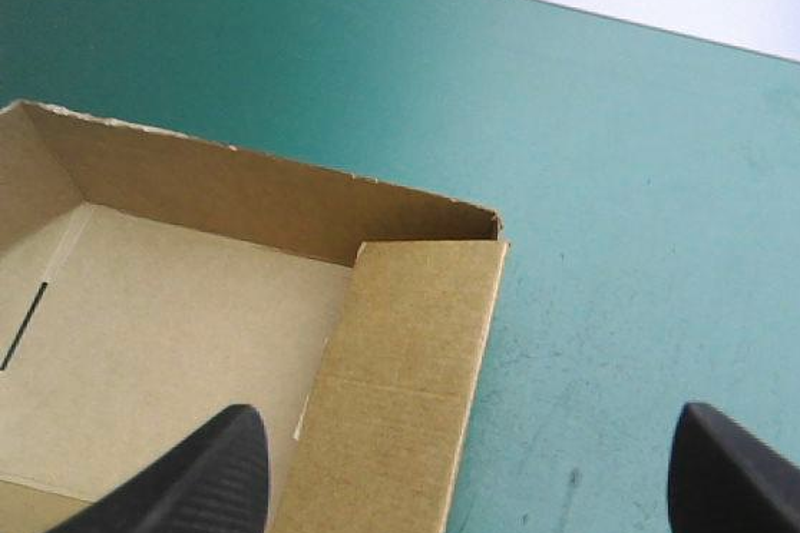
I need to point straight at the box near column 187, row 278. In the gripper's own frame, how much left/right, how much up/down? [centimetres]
left 17.6 and down 9.6
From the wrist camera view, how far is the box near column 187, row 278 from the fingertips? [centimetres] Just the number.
38.0
